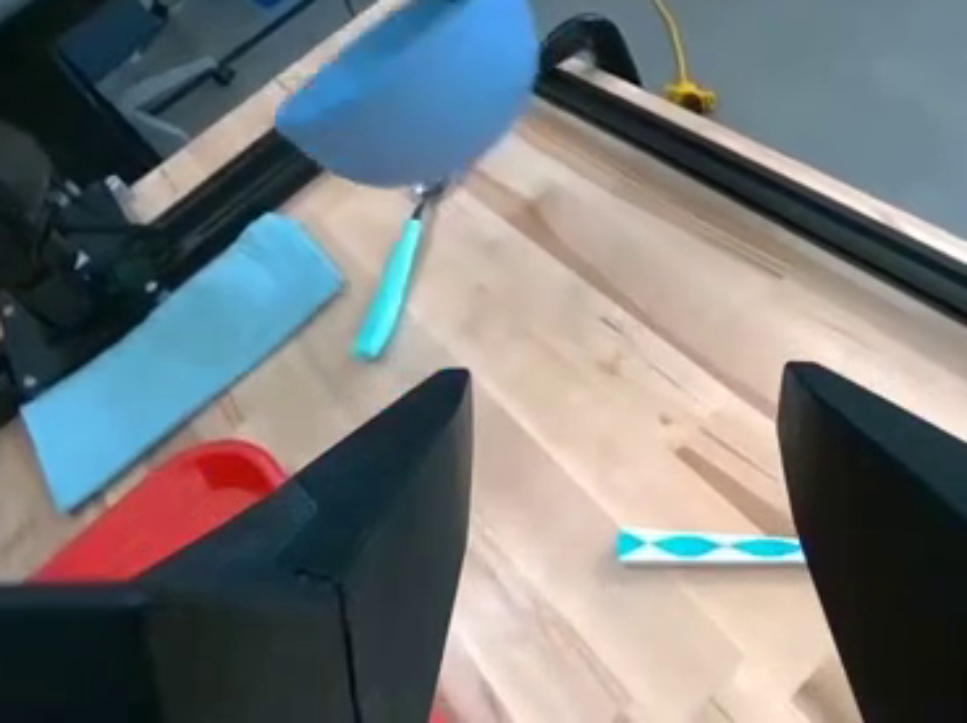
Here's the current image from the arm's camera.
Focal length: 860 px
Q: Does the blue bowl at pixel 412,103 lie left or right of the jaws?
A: left
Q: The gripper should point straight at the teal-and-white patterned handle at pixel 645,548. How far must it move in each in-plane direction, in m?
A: 0.04 m right, 0.21 m down
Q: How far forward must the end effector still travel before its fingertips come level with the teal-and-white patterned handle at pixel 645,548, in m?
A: 0.22 m
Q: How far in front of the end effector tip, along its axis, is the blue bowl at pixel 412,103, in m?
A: 0.29 m
